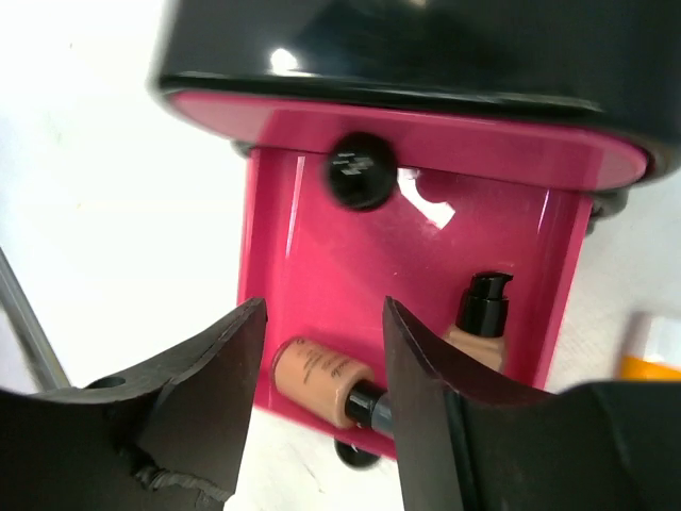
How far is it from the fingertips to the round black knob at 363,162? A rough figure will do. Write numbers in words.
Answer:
five centimetres
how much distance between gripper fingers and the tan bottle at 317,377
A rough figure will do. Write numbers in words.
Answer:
nine centimetres
